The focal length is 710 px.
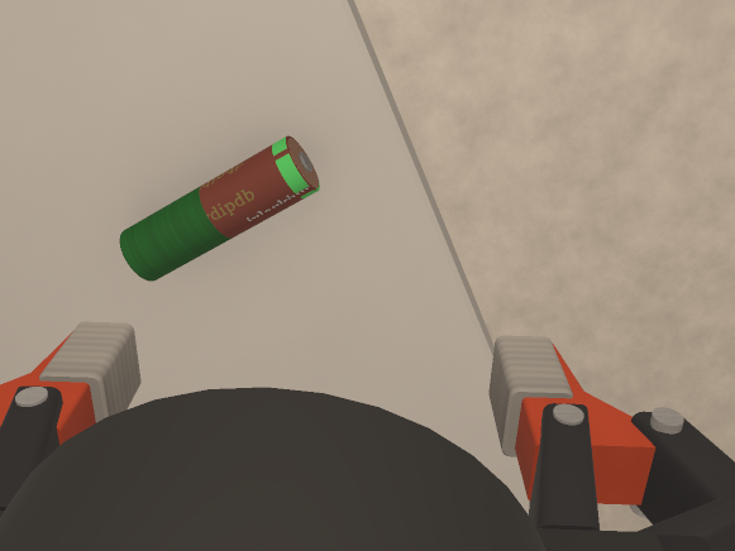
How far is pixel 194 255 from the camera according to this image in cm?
24.6

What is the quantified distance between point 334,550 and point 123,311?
0.791ft

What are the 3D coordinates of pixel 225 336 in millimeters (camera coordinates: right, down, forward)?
(-56, 24, 279)

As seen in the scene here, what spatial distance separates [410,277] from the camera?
26.5 cm

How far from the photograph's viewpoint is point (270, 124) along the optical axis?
0.795 feet

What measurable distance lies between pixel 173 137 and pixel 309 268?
67mm

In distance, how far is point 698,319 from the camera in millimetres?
1213

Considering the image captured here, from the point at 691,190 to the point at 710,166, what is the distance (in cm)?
4.5

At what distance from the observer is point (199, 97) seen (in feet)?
0.785

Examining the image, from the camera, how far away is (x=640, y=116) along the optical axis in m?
1.070

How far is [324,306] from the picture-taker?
272 millimetres

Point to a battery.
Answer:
(219, 210)

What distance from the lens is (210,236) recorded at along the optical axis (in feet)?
0.785

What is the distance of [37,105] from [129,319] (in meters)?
0.086

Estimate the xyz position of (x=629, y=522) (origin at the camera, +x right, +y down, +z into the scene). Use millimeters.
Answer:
(521, 493, 1411)
